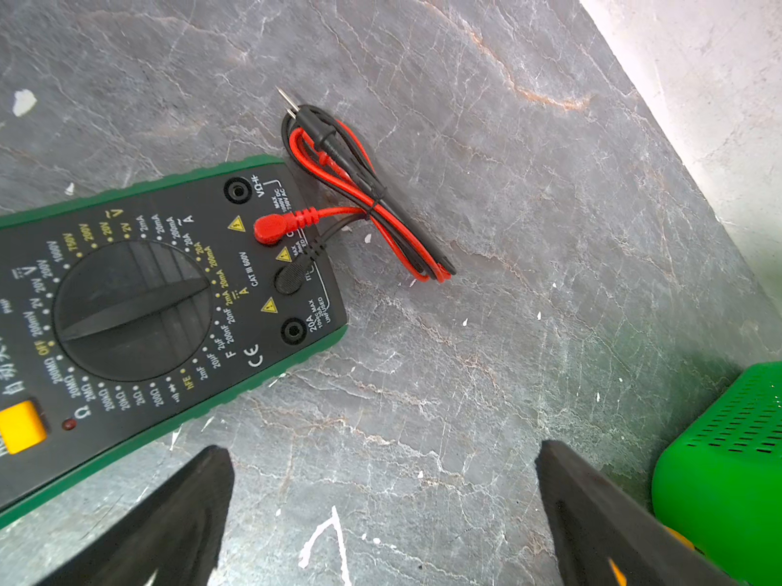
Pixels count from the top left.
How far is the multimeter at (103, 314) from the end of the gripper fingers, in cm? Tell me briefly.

Something like 9.8 centimetres.

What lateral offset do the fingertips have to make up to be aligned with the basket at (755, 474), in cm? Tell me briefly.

Roughly 20.7 centimetres right.

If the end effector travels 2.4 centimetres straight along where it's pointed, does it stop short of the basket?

Yes

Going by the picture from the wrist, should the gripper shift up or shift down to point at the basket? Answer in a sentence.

That's a move down.

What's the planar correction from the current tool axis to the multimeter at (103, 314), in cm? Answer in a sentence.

It's 8.9 centimetres left and 3.2 centimetres up.

